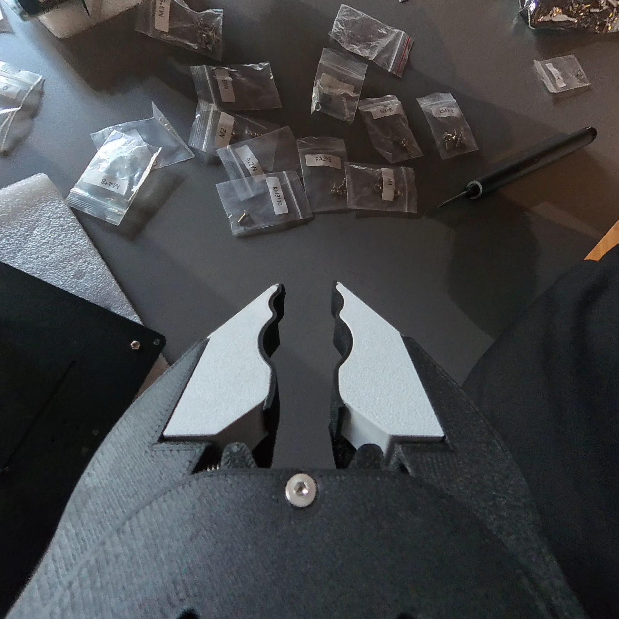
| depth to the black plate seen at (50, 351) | 0.148 m. |
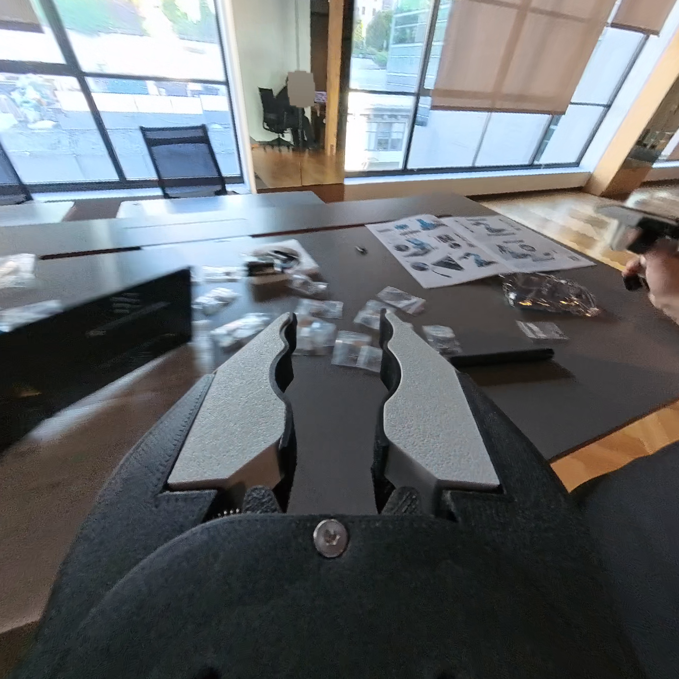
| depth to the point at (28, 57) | 2.209 m. |
